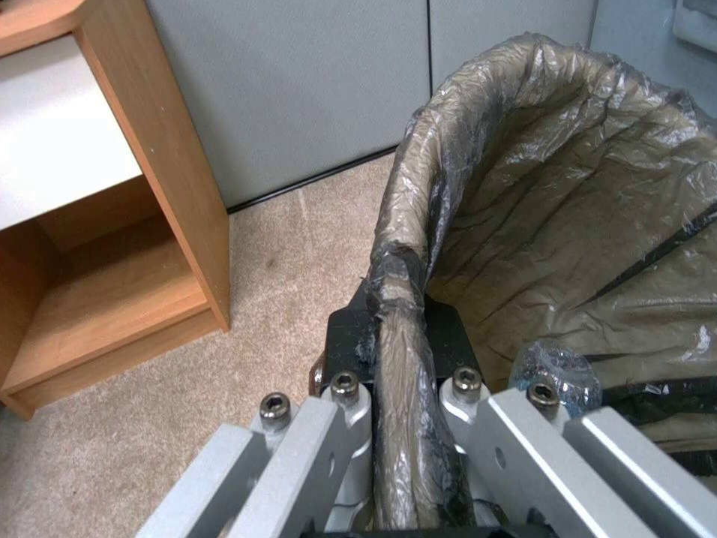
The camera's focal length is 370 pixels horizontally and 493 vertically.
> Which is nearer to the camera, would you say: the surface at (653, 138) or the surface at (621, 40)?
surface at (653, 138)
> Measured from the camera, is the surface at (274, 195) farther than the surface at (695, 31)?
Yes
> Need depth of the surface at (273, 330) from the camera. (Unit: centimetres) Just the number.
65.6
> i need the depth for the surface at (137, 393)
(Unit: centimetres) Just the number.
62.7
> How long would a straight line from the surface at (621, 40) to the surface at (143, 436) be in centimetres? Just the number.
98.8
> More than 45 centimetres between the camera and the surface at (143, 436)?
Yes
